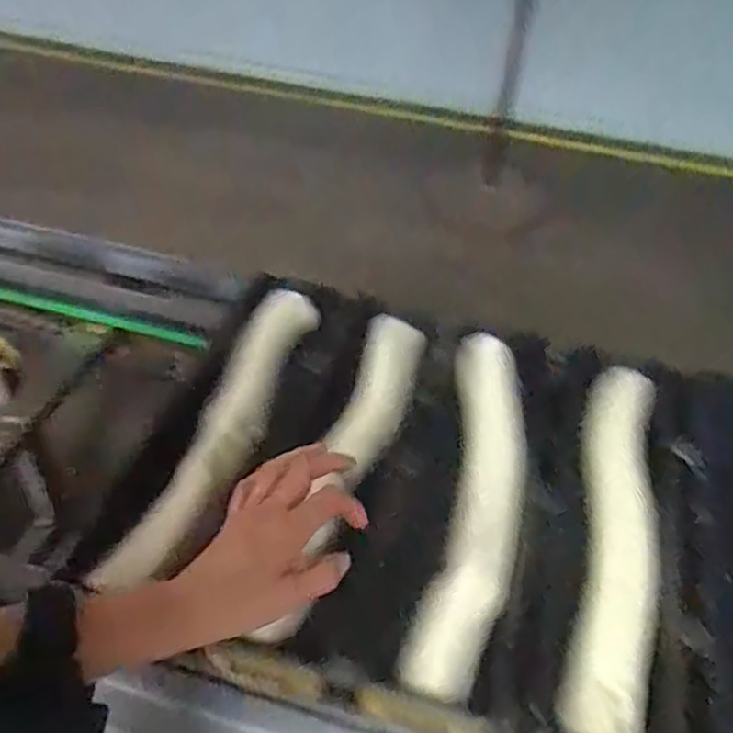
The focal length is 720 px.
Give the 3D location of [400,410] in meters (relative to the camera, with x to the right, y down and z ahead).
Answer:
(0.032, 0.041, 0.681)

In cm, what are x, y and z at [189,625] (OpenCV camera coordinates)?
(-10.2, 15.0, 41.8)

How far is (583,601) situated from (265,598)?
243 millimetres

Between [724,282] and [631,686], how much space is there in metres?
0.50

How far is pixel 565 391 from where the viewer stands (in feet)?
2.27

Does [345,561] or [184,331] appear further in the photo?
[184,331]

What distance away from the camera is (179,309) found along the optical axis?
33.90 inches

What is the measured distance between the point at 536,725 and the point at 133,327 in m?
0.61

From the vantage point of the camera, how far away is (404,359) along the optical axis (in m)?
0.70

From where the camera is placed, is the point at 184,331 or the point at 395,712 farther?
the point at 184,331

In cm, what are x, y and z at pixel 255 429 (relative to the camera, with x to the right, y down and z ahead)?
(-9.7, 5.5, 63.1)

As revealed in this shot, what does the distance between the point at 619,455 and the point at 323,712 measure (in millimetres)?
316

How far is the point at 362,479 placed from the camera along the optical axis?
0.63 meters

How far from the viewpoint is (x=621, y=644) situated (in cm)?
51.4

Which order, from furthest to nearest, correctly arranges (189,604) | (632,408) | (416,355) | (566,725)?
(416,355), (632,408), (566,725), (189,604)

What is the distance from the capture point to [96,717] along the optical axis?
368 millimetres

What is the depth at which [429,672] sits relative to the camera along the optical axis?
472 mm

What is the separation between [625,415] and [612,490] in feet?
0.27

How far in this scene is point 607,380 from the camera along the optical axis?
68.3cm

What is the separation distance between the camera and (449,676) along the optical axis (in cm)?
48.3

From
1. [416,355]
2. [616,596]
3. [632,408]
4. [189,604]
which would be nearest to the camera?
[189,604]

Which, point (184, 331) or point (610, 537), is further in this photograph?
point (184, 331)

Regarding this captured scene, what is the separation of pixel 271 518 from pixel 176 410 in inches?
22.55
